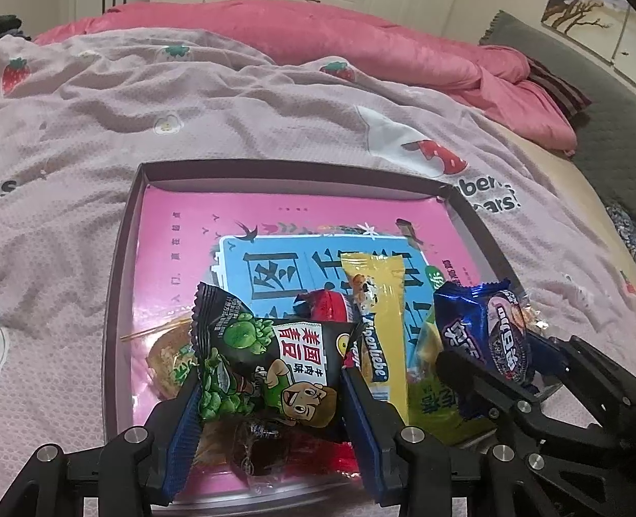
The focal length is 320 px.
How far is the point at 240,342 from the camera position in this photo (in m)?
0.10

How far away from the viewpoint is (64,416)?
108 mm

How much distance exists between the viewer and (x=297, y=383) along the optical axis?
0.10 meters

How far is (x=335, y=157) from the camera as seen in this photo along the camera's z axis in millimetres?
333

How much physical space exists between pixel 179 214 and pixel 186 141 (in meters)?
0.11

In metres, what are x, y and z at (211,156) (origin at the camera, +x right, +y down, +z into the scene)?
(-0.096, -0.097, 0.271)

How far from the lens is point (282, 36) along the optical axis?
1.614 ft

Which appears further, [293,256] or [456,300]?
[293,256]

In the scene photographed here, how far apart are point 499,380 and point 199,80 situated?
1.399 feet

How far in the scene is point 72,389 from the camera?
0.12m

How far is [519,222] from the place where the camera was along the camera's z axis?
344 mm

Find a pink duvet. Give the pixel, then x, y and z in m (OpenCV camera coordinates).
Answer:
(335, 40), at (0.052, -0.452, 0.540)

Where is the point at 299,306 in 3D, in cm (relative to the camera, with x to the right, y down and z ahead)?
(-1.1, 2.8, 18.5)

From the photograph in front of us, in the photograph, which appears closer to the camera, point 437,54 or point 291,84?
point 291,84

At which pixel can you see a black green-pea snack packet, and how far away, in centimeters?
(269, 367), 9.9 centimeters

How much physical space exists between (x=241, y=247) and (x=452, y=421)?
17.6cm

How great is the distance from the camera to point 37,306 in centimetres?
13.5

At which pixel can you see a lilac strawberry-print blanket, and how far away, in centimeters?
[90,137], 23.8 centimeters

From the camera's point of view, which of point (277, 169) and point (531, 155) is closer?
point (277, 169)

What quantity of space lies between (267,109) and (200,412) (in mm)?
345
